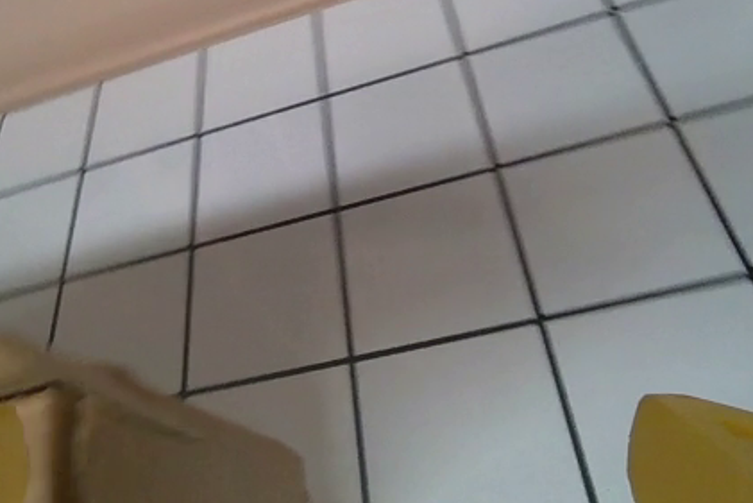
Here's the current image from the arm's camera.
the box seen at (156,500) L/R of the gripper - Left.
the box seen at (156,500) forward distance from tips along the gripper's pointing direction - 6.0cm.
